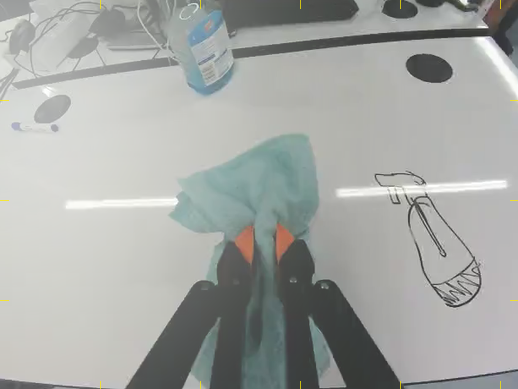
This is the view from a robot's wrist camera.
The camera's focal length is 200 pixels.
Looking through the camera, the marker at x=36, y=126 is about 0.427 meters away.
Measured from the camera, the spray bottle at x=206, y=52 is 0.369 meters away.
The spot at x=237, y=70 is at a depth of 0.458 meters.
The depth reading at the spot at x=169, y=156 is 0.376 meters.
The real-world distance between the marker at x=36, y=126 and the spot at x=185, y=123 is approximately 0.334 meters.
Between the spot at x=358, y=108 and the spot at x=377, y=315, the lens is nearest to the spot at x=377, y=315.
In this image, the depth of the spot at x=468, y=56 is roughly 0.414 meters.
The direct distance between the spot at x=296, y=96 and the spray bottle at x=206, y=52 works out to 0.183 meters.
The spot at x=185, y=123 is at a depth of 0.406 meters.
